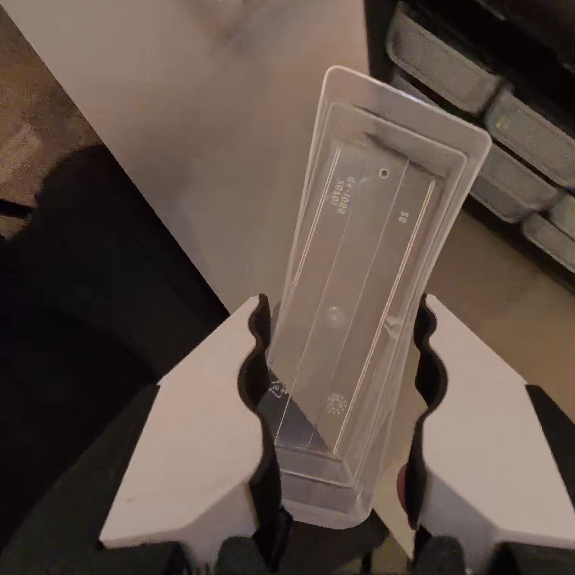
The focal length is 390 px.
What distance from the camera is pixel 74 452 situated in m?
0.273

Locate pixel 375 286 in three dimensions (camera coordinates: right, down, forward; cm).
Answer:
(3.3, 0.1, 14.1)

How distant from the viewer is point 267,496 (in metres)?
0.071

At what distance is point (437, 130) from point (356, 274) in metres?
0.053

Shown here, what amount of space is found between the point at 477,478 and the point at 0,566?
75mm

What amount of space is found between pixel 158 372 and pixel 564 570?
0.366m

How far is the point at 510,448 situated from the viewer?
0.219 feet

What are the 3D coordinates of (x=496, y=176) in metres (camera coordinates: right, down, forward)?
(0.126, -0.065, 0.228)

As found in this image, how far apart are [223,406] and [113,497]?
25 millimetres

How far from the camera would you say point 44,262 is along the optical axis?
0.414m

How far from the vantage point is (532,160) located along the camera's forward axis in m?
0.184

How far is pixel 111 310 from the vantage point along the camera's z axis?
39.1cm

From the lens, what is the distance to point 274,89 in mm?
361

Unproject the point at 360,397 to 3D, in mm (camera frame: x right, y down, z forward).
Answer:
(29, 43, 143)

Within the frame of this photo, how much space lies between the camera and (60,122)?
3.993 ft

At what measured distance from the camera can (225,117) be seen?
0.371m
